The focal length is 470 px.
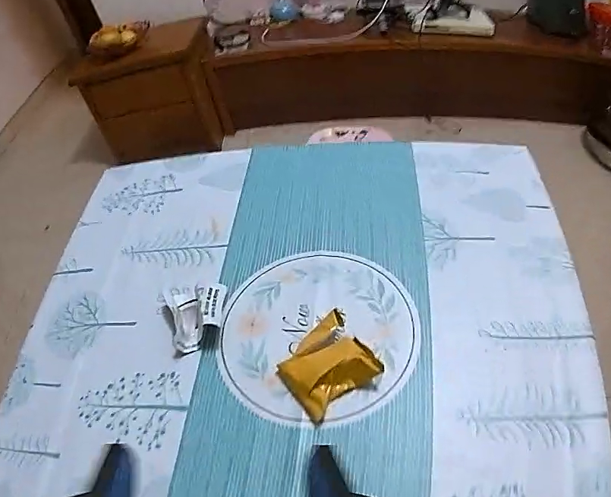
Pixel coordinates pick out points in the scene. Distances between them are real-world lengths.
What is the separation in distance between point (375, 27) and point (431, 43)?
229mm

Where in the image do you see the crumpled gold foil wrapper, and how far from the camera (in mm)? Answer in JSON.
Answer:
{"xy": [331, 371], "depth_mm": 401}

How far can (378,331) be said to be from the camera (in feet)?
1.431

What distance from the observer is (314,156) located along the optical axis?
0.633 meters

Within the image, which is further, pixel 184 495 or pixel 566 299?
pixel 566 299

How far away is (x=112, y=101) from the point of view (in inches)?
65.63

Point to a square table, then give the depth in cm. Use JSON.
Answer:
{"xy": [502, 431], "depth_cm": 35.7}

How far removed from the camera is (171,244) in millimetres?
562

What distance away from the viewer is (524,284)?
45.5cm

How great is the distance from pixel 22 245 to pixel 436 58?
177.6 cm

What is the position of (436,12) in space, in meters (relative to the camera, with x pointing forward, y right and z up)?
(1.619, 0.540, 0.938)

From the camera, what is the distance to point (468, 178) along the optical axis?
570 millimetres

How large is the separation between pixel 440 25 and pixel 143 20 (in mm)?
1205

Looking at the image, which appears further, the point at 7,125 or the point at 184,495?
the point at 7,125

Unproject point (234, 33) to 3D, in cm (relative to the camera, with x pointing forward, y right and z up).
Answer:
(178.8, -25.3, 91.1)

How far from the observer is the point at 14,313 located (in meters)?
1.397

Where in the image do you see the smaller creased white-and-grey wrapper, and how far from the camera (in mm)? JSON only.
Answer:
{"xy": [190, 313], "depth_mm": 476}

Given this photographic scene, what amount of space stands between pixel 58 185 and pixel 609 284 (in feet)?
7.101

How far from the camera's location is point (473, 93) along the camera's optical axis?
172.1cm

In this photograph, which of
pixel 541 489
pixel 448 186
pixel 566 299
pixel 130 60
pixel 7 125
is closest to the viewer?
pixel 541 489
